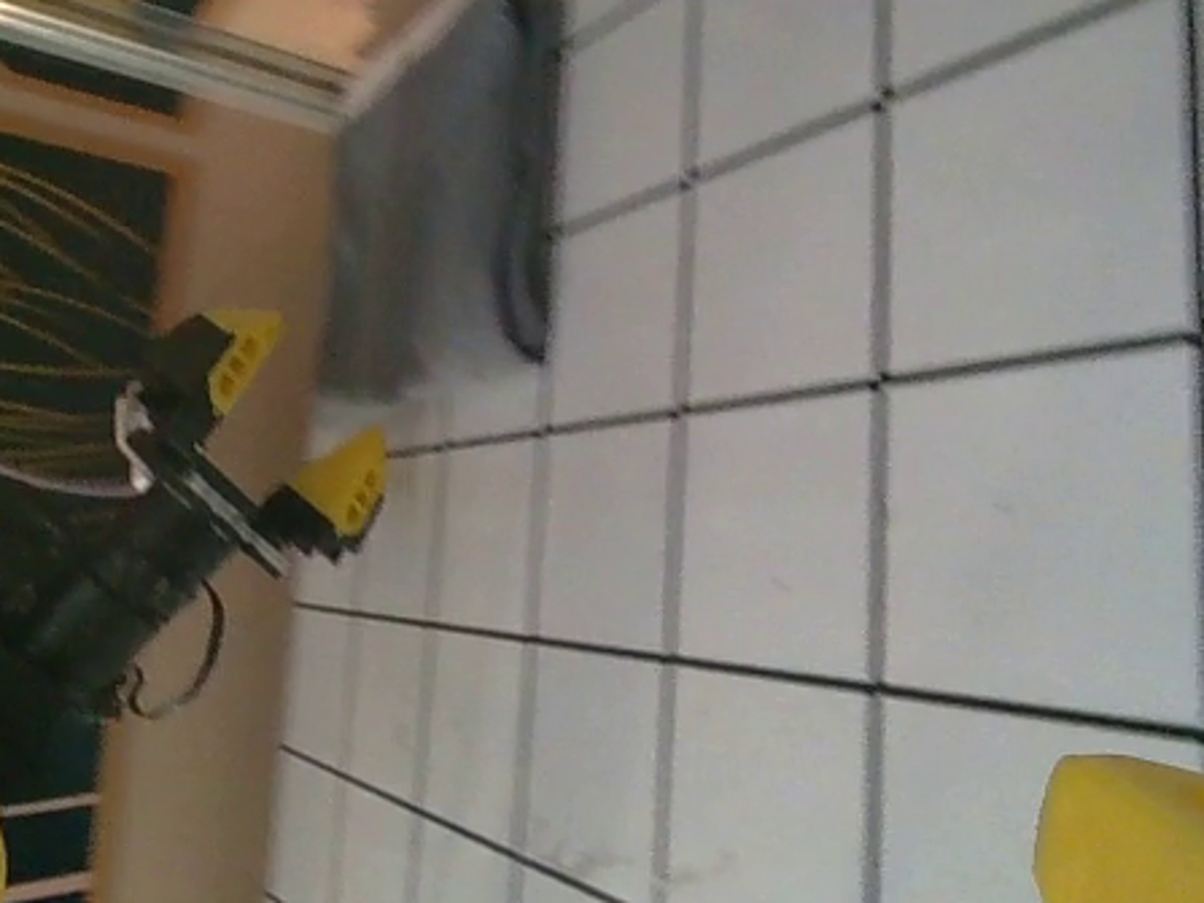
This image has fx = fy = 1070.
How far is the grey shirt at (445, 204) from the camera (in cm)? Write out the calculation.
True span ≈ 20.1 cm
Edge pixels: (433, 387), (458, 16)
Span in pixels = √((458 - 433)² + (387 - 16)²) = 372 px
Depth = focal length × true span / span in pixels = 1070 × 20.1 / 372 = 57.8 cm
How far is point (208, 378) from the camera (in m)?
0.489
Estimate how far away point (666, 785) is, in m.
0.414
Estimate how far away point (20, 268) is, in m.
0.748
